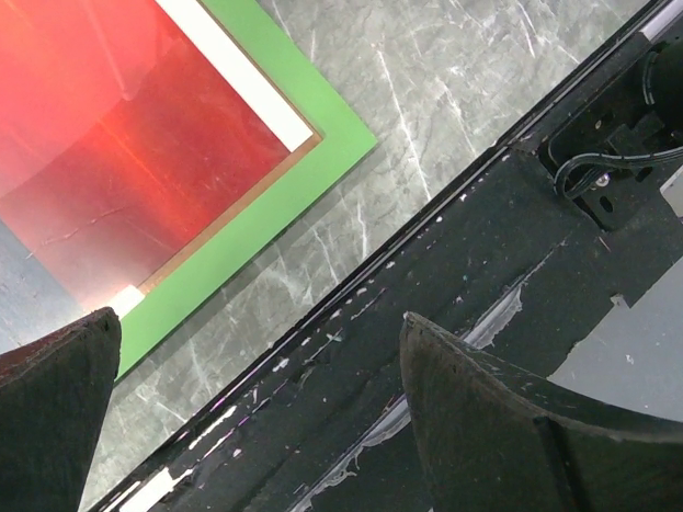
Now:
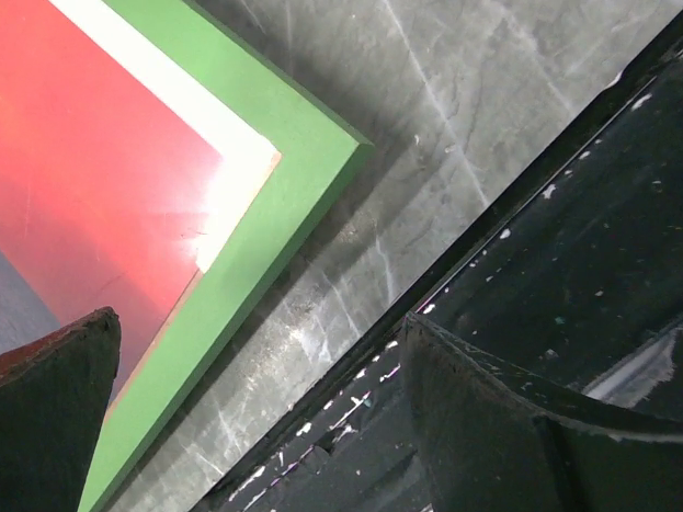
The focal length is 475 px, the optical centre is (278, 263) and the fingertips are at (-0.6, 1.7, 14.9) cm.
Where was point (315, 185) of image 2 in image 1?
[338, 167]
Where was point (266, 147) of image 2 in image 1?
[308, 131]
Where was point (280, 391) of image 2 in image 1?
[262, 331]
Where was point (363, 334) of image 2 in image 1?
[340, 282]
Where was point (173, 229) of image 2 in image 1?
[202, 177]
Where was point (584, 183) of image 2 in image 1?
[481, 195]
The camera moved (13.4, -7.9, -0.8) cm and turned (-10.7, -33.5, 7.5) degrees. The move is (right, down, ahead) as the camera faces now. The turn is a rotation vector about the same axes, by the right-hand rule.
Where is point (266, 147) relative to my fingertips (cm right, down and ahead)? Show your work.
Match in image 1: (308, 131)
Lens distortion: small
Without the rotation = (308, 131) rotated by (10.7, 33.5, -7.5) degrees = (622, -48)
Shift in x = 622 − 266 = 356 px
Pixels from centre = 622 − 278 = 344 px
Depth = (focal length × move right − pixels from centre × move ahead) ÷ shift = (475 × 13.4 − 344 × (-0.8)) ÷ 356 = (6365 − (-275.2)) ÷ 356 = 6640.2 ÷ 356 = 18.7 cm
Right of the camera = (x − centre x) × depth ÷ focal length = (266 − 278) × 18.7 ÷ 475 = -0.5 cm
Down from the camera = (y − centre y) × depth ÷ focal length = (147 − 263) × 18.7 ÷ 475 = -4.6 cm
Offset = (right, down, depth) − fingertips = (-0.5, -4.6, 18.7) − (-0.6, 1.7, 14.9) = (0.1, -6.3, 3.8) cm
Between the fingers? no
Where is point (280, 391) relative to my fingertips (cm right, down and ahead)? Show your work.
Match in image 1: (262, 331)
Lens distortion: small
Without the rotation = (262, 331) rotated by (10.7, 33.5, -7.5) degrees = (573, 224)
Shift in x = 573 − 280 = 293 px
Pixels from centre = 573 − 278 = 295 px
Depth = (focal length × move right − pixels from centre × move ahead) ÷ shift = (475 × 13.4 − 295 × (-0.8)) ÷ 293 = (6365 − (-236)) ÷ 293 = 6601 ÷ 293 = 22.5 cm
Right of the camera = (x − centre x) × depth ÷ focal length = (280 − 278) × 22.5 ÷ 475 = 0.1 cm
Down from the camera = (y − centre y) × depth ÷ focal length = (391 − 263) × 22.5 ÷ 475 = 6.1 cm
Offset = (right, down, depth) − fingertips = (0.1, 6.1, 22.5) − (-0.6, 1.7, 14.9) = (0.7, 4.4, 7.6) cm
Between the fingers? no
